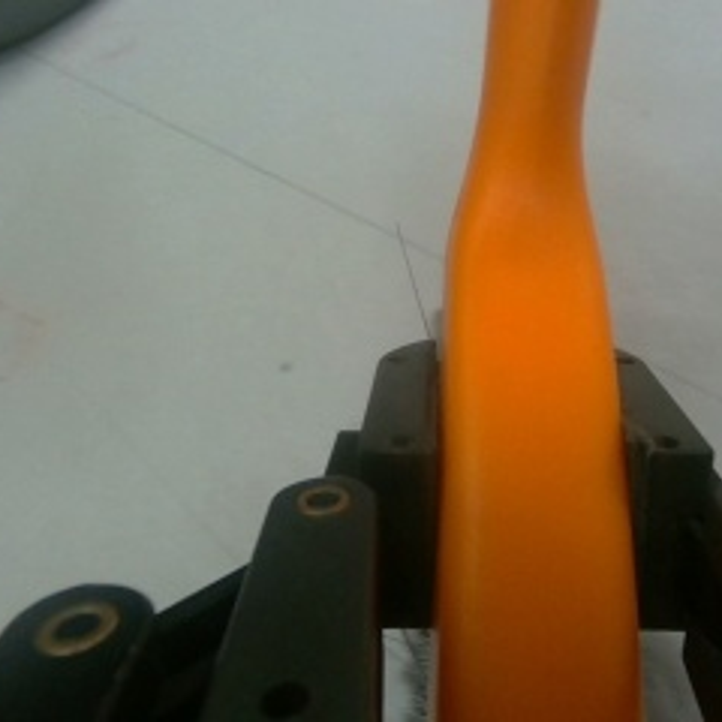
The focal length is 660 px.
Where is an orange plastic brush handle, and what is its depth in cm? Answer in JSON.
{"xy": [533, 588], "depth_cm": 7.4}
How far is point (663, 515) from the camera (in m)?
0.077
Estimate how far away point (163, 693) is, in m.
0.059
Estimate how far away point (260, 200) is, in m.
0.212
